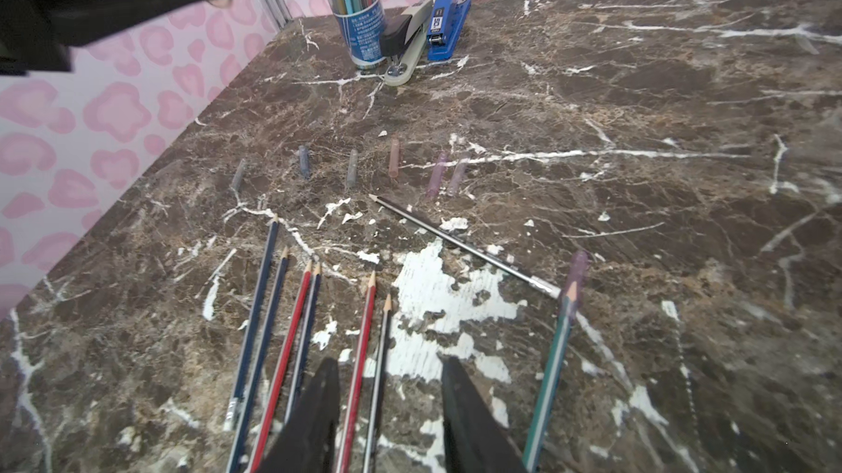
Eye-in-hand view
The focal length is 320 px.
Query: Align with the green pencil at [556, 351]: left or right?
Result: Right.
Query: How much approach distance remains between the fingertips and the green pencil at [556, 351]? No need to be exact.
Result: Around 3 inches.
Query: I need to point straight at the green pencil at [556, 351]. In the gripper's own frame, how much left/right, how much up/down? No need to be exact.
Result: Right 4 inches, down 3 inches.
